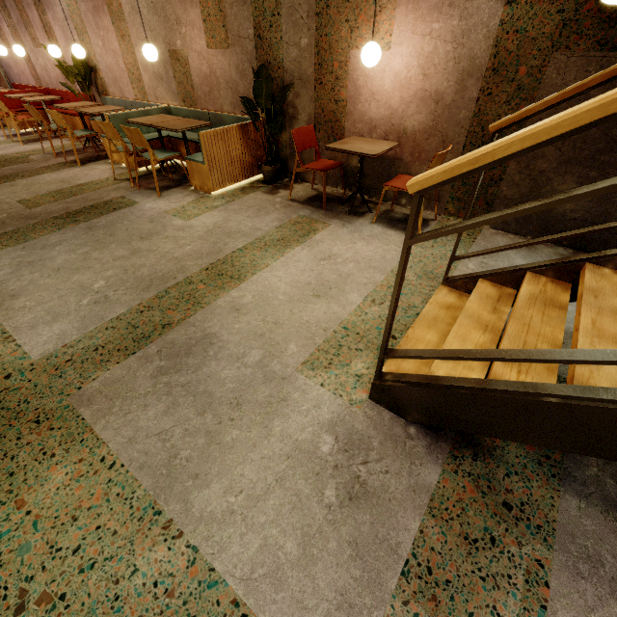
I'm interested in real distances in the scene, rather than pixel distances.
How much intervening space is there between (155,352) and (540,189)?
3915 mm

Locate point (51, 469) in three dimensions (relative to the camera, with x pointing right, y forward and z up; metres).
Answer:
(-1.32, 1.59, -0.83)

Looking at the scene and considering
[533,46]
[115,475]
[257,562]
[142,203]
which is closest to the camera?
[257,562]

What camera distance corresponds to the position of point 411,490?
1511 mm

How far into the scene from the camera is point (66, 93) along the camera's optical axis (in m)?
7.68

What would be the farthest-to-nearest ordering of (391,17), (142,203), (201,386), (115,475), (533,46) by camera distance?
(142,203), (391,17), (533,46), (201,386), (115,475)

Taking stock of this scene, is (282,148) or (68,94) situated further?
(68,94)

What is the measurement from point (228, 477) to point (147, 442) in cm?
52

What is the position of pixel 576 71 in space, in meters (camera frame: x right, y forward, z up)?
(2.27, 2.61, 2.00)

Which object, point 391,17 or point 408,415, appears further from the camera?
point 391,17

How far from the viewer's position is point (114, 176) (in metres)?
4.95

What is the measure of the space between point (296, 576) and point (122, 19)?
8019 millimetres

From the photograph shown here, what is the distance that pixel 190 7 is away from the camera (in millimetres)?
4457

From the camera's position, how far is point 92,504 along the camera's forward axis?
1468mm

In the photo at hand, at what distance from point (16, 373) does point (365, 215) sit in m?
3.64

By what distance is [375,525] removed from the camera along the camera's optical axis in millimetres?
1399

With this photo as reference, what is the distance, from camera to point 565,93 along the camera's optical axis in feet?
5.11

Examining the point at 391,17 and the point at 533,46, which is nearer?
the point at 533,46

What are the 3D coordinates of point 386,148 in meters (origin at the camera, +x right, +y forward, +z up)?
(0.86, 3.43, 1.77)

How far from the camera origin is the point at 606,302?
1.58 m

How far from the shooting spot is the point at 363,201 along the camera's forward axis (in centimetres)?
417

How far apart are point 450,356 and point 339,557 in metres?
0.99

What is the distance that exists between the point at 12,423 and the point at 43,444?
29 centimetres
